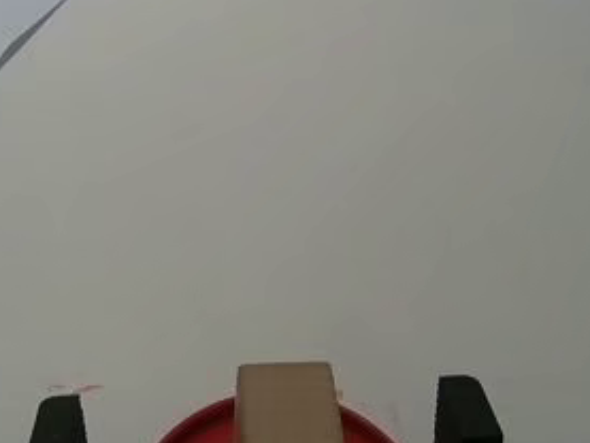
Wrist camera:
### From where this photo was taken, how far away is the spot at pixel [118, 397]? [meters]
0.200 m

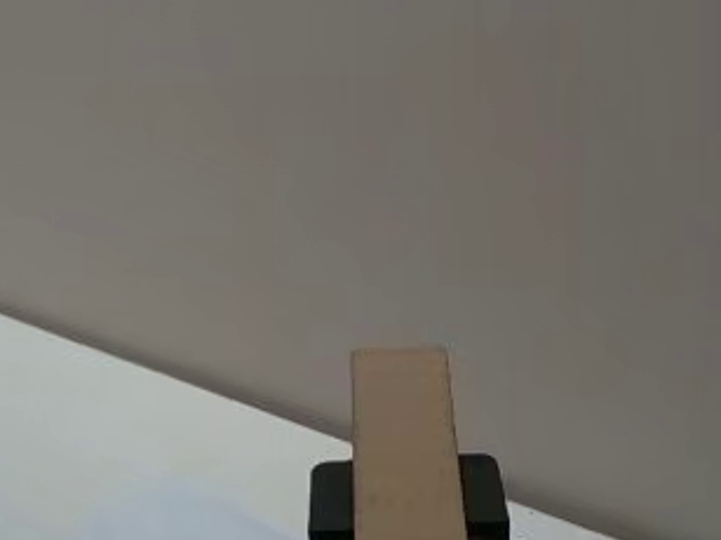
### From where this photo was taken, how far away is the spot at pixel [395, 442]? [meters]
0.165 m

